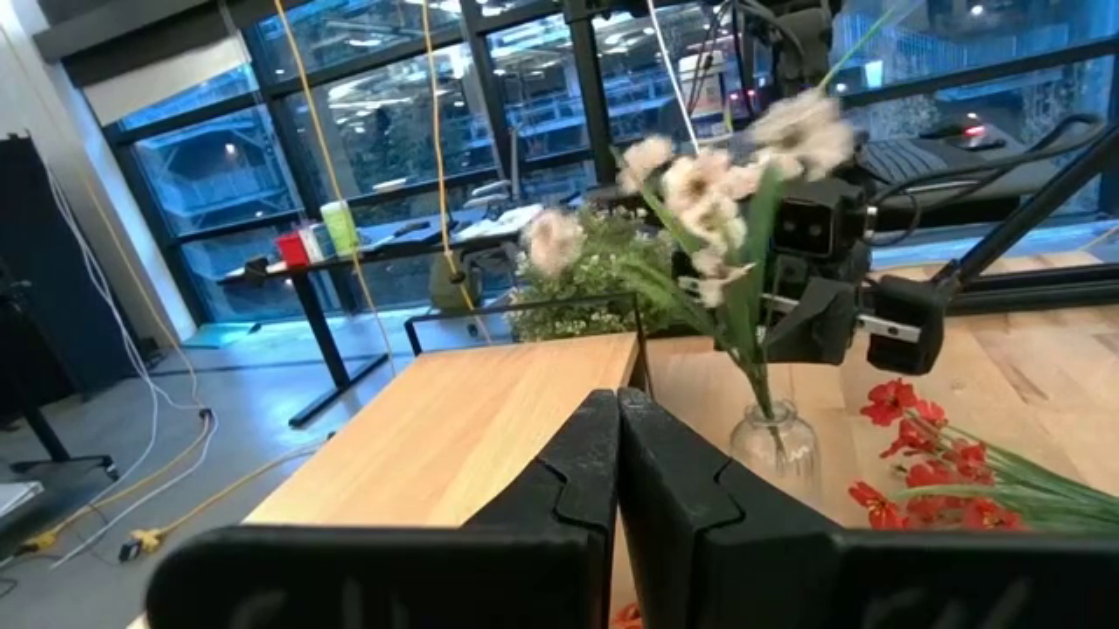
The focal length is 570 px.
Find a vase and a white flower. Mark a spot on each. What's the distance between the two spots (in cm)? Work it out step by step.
Vase: at (775, 446), depth: about 39.8 cm
White flower: at (553, 233), depth: about 55.8 cm
Gap in the image plane: about 23.7 cm
Depth gap = 55.8 - 39.8 = 16.0 cm
Straight-line distance = sqrt(gap in the image plane^2 + depth gap^2) = sqrt(23.7^2 + 16.0^2) = 28.6 cm
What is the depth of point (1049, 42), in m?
2.785
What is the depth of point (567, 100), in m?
3.476
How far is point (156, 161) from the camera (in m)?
4.435
